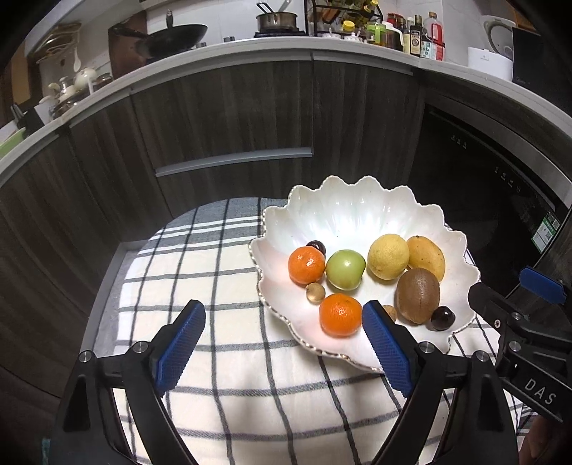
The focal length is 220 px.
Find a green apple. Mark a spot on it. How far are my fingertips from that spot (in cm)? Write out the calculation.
Where the fingertips would meet: at (283, 300), depth: about 13.1 cm
Green apple: at (346, 265), depth: about 23.9 cm
Ahead = object depth - fingertip depth = 23.9 - 13.1 = 10.8 cm
Right of the fingertips: about 7.1 cm
Down from the fingertips: about -1.0 cm
Straight-line distance = sqrt(ahead^2 + right^2 + down^2) = sqrt(10.8^2 + 7.1^2 + (-1.0)^2) = 13.0 cm
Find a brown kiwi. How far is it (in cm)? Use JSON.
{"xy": [418, 293], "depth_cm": 20.4}
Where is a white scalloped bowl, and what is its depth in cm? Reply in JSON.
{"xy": [342, 215], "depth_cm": 33.5}
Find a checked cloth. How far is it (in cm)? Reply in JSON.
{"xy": [253, 397], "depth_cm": 18.7}
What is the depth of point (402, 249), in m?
0.240
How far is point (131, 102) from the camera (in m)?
0.487
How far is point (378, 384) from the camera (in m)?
0.186
